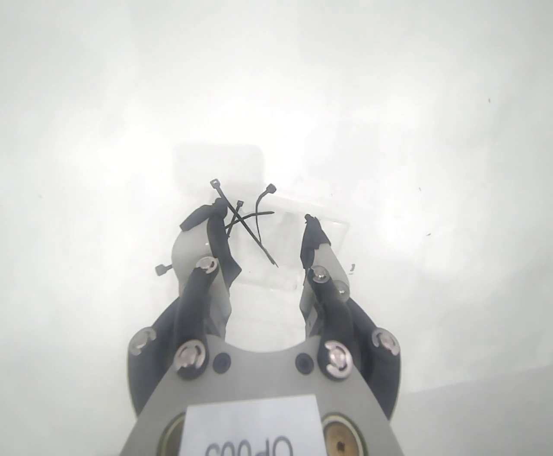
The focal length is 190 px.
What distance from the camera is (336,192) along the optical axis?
16.7 cm

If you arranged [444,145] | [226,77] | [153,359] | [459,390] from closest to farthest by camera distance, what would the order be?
[153,359]
[226,77]
[444,145]
[459,390]

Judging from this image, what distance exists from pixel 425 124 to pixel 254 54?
143 millimetres

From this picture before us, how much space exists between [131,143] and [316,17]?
6.21 inches

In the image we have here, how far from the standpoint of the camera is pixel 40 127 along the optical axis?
5.49 inches

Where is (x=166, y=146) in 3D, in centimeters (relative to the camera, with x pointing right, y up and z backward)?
(-7.7, 6.1, -14.8)

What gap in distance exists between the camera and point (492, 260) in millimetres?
198

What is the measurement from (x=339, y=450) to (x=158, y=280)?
0.181 m

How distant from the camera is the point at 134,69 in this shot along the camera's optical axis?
133 millimetres

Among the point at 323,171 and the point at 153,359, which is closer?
the point at 153,359

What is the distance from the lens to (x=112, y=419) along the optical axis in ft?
0.773

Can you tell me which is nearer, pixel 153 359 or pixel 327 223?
pixel 153 359

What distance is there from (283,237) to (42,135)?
199 millimetres

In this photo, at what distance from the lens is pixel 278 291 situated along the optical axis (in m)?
0.193

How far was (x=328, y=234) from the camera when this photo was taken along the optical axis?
178 mm

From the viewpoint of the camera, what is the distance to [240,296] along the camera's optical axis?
19.2 cm

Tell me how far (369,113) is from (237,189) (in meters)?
0.119

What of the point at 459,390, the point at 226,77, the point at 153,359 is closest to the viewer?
the point at 153,359

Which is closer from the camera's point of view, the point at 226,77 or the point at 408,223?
the point at 226,77

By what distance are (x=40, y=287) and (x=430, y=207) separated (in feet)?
1.197

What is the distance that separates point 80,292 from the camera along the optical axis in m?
0.181

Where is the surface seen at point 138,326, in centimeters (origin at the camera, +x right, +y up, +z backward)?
(-13.1, -10.2, -19.6)

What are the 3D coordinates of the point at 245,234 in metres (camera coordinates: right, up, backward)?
(-0.018, -0.007, -0.173)
